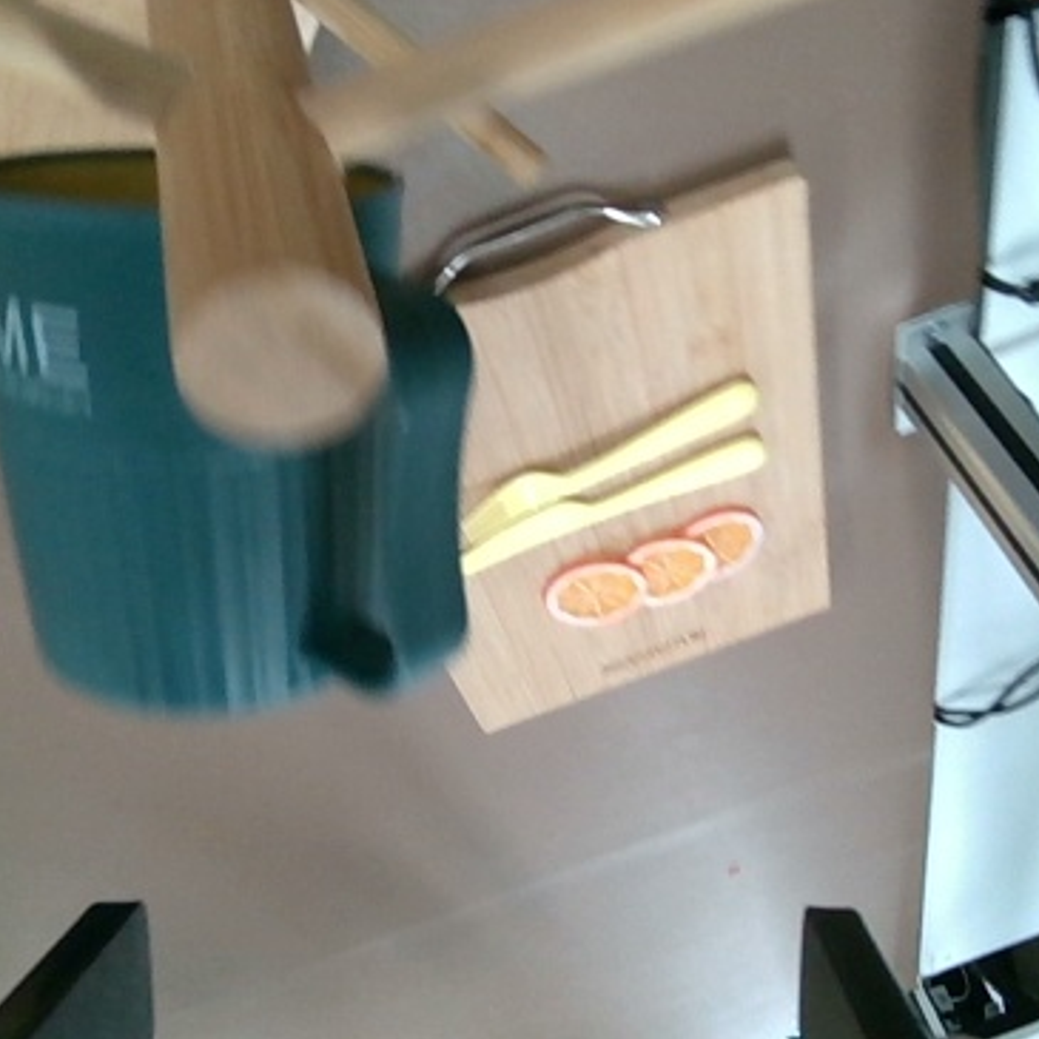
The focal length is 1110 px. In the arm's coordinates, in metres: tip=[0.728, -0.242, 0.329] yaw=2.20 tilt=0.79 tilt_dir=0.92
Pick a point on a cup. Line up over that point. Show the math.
Cup: at (180, 499)
Going straight down, the gripper lands at: (240, 53)
Error right in the picture ≈ -0.027 m
Error up in the picture ≈ 0.048 m, after correcting for the viewing angle (in raw pixels, the point is below the landing spot)
Picture right, in the arm's axes = (cos(yaw), sin(yaw)) = (cos(2.20), sin(2.20)) = (-0.589, 0.808)
Picture up, in the arm's axes = (-sin(yaw), cos(yaw)) = (-0.808, -0.589)
Move = error right * picture right + error up * picture up = -0.027 * (-0.589, 0.808) + 0.048 * (-0.808, -0.589) = (-0.023, -0.050) m
New position = tip + move = (0.728, -0.242) + (-0.023, -0.050) = (0.705, -0.292) m
Length of the move = sqrt((-0.023)^2 + (-0.050)^2) = 0.055 m
Already lined up (within 0.02 m)? 0.055 >= 0.02, so no
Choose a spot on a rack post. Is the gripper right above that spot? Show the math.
Rack post: at (237, 140)
Going straight down, the gripper lands at: (240, 53)
Error right in the picture ≈ -0.007 m
Error up in the picture ≈ 0.098 m, after correcting for the viewing angle (in raw pixels, the point is below the landing spot)
Picture right, in the arm's axes = (cos(yaw), sin(yaw)) = (cos(2.20), sin(2.20)) = (-0.589, 0.808)
Picture up, in the arm's axes = (-sin(yaw), cos(yaw)) = (-0.808, -0.589)
Move = error right * picture right + error up * picture up = -0.007 * (-0.589, 0.808) + 0.098 * (-0.808, -0.589) = (-0.075, -0.063) m
New position = tip + move = (0.728, -0.242) + (-0.075, -0.063) = (0.653, -0.305) m
Length of the move = sqrt((-0.075)^2 + (-0.063)^2) = 0.098 m
Lined up (within 0.02 m)? 0.098 >= 0.02, so no
